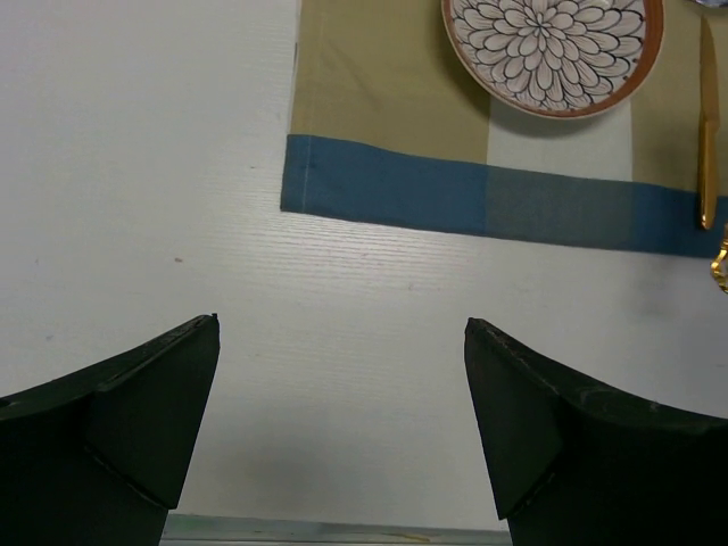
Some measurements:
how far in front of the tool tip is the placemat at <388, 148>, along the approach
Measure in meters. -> Approximately 0.259 m
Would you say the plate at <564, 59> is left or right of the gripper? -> Right
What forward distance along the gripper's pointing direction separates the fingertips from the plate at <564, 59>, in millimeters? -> Approximately 343 mm
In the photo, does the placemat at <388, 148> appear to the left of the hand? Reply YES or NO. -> NO
